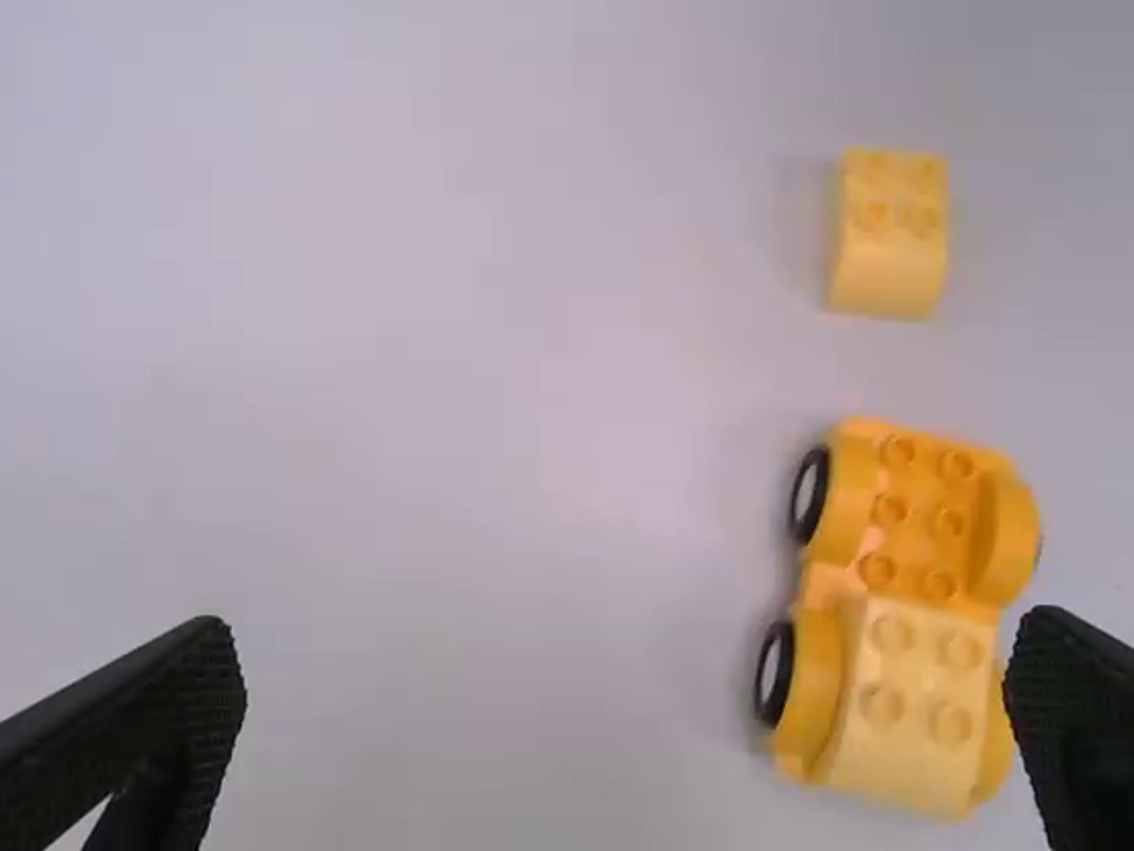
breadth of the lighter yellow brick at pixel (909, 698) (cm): 3
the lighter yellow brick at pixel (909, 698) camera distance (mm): 185
